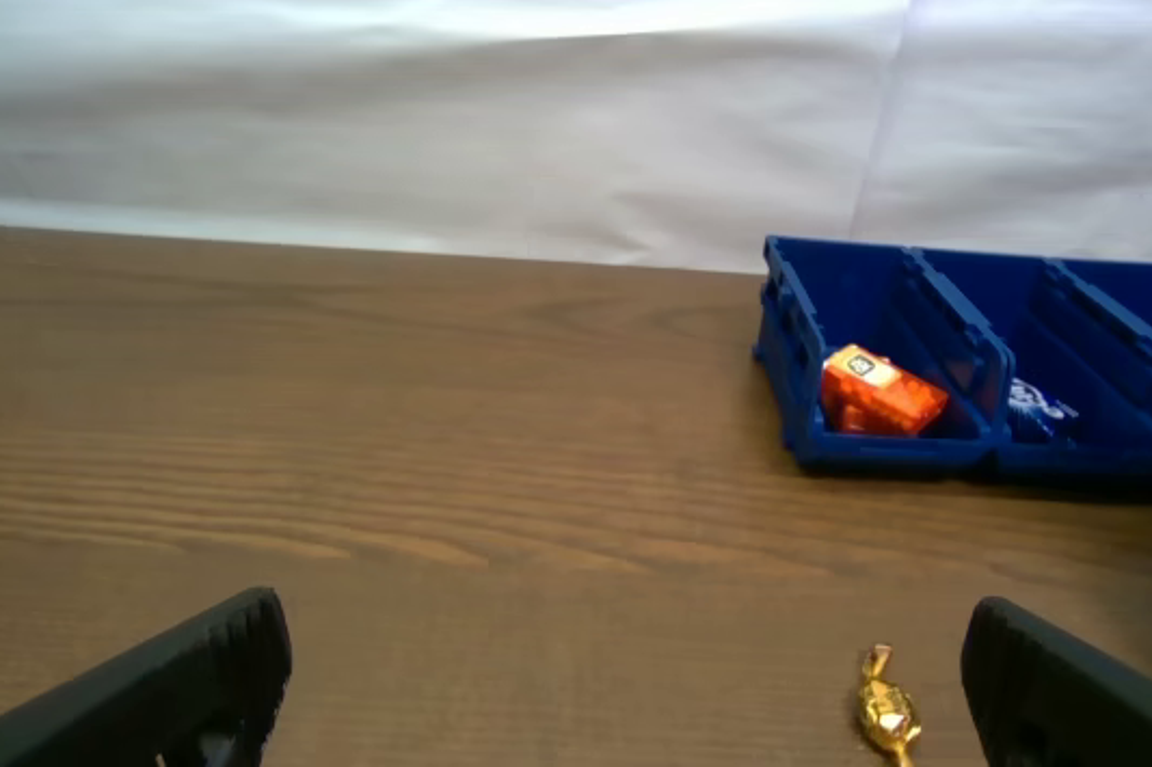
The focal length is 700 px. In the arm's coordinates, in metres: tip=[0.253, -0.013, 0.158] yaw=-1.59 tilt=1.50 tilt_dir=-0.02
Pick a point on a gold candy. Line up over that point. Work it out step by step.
Gold candy: at (889, 720)
Going straight down, the gripper lands: below the picture
Gap right in the picture: about 0.109 m
Gap up in the picture: about 0.099 m
Picture right, in the arm's axes = (cos(yaw), sin(yaw)) = (cos(-1.59), sin(-1.59)) = (-0.019, -1.000)
Picture up, in the arm's axes = (-sin(yaw), cos(yaw)) = (1.000, -0.019)
Move = gap right * picture right + gap up * picture up = 0.109 * (-0.019, -1.000) + 0.099 * (1.000, -0.019) = (0.097, -0.111) m
Goal = tip + move = (0.253, -0.013) + (0.097, -0.111) = (0.350, -0.124) m
Length of the move = sqrt(0.097^2 + (-0.111)^2) = 0.147 m
Already lined up (within 0.02 m)? 0.147 >= 0.02, so no
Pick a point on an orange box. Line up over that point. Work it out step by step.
Orange box: at (878, 400)
Going straight down, the gripper lands: below the picture
Gap right in the picture: about 0.139 m
Gap up in the picture: about 0.267 m
Picture right, in the arm's axes = (cos(yaw), sin(yaw)) = (cos(-1.59), sin(-1.59)) = (-0.019, -1.000)
Picture up, in the arm's axes = (-sin(yaw), cos(yaw)) = (1.000, -0.019)
Move = gap right * picture right + gap up * picture up = 0.139 * (-0.019, -1.000) + 0.267 * (1.000, -0.019) = (0.264, -0.144) m
Goal = tip + move = (0.253, -0.013) + (0.264, -0.144) = (0.517, -0.157) m
Length of the move = sqrt(0.264^2 + (-0.144)^2) = 0.301 m
Already lined up (within 0.02 m)? 0.301 >= 0.02, so no
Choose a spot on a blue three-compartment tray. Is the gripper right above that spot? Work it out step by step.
Blue three-compartment tray: at (1118, 333)
Going straight down, the gripper lands: below the picture
Gap right in the picture: about 0.278 m
Gap up in the picture: about 0.309 m
Picture right, in the arm's axes = (cos(yaw), sin(yaw)) = (cos(-1.59), sin(-1.59)) = (-0.019, -1.000)
Picture up, in the arm's axes = (-sin(yaw), cos(yaw)) = (1.000, -0.019)
Move = gap right * picture right + gap up * picture up = 0.278 * (-0.019, -1.000) + 0.309 * (1.000, -0.019) = (0.304, -0.284) m
Goal = tip + move = (0.253, -0.013) + (0.304, -0.284) = (0.557, -0.297) m
Length of the move = sqrt(0.304^2 + (-0.284)^2) = 0.416 m
Lined up (within 0.02 m)? 0.416 >= 0.02, so no
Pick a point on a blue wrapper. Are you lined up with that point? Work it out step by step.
Blue wrapper: at (1042, 420)
Going straight down, the gripper lands: below the picture
Gap right in the picture: about 0.242 m
Gap up in the picture: about 0.285 m
Picture right, in the arm's axes = (cos(yaw), sin(yaw)) = (cos(-1.59), sin(-1.59)) = (-0.019, -1.000)
Picture up, in the arm's axes = (-sin(yaw), cos(yaw)) = (1.000, -0.019)
Move = gap right * picture right + gap up * picture up = 0.242 * (-0.019, -1.000) + 0.285 * (1.000, -0.019) = (0.280, -0.247) m
Goal = tip + move = (0.253, -0.013) + (0.280, -0.247) = (0.533, -0.260) m
Length of the move = sqrt(0.280^2 + (-0.247)^2) = 0.373 m
Lined up (within 0.02 m)? 0.373 >= 0.02, so no
